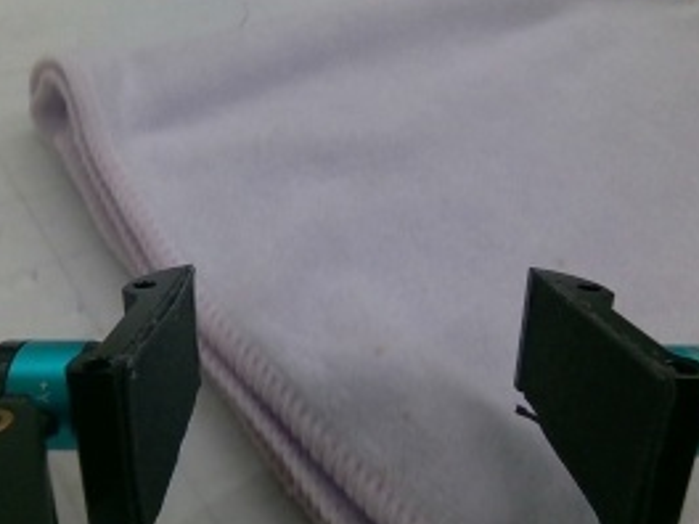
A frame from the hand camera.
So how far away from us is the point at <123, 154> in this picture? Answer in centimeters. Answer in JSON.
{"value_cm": 14.0}

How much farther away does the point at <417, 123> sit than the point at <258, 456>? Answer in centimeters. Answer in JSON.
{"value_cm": 8.6}

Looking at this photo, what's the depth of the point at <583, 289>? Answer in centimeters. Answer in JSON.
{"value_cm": 9.7}

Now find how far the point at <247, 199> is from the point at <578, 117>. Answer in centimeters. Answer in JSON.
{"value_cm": 15.1}

